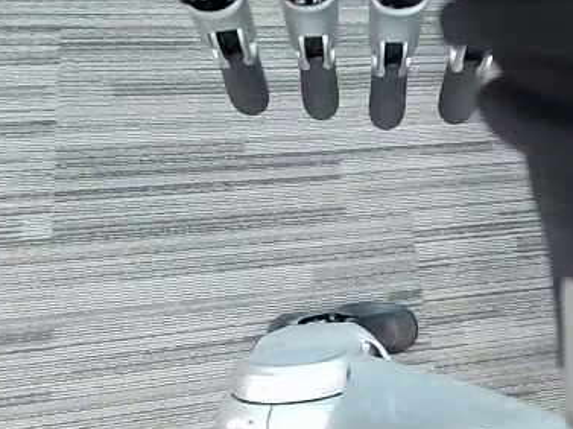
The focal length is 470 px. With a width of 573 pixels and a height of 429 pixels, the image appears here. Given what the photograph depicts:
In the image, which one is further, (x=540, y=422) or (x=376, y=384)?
(x=376, y=384)

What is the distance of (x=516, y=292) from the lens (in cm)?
55.5

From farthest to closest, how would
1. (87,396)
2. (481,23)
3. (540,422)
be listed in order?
(87,396)
(540,422)
(481,23)

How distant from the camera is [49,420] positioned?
0.519 metres

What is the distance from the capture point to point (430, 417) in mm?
162

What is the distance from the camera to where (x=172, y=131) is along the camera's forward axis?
0.613 meters

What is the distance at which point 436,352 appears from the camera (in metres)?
0.536

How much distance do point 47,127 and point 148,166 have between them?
13.0 cm

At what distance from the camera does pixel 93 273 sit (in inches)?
22.10

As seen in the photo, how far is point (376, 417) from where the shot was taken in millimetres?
176

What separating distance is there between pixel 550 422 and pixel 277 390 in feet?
0.481

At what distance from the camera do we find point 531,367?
1.742ft

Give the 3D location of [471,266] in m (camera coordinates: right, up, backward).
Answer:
(0.228, -0.065, -0.565)

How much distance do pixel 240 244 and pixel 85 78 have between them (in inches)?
11.52

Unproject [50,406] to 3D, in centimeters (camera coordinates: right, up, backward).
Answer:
(-24.2, -20.0, -52.3)

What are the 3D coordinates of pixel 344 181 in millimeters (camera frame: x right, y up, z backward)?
(74, 41, -595)

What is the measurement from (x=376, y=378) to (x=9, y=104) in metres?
0.592

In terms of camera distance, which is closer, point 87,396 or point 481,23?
point 481,23

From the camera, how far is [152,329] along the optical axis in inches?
21.43

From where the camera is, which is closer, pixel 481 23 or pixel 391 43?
pixel 481 23

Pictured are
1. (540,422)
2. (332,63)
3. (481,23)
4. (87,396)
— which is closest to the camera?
(481,23)

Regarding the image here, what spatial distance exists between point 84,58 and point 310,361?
0.544 meters

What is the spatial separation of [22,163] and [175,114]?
18.4 cm
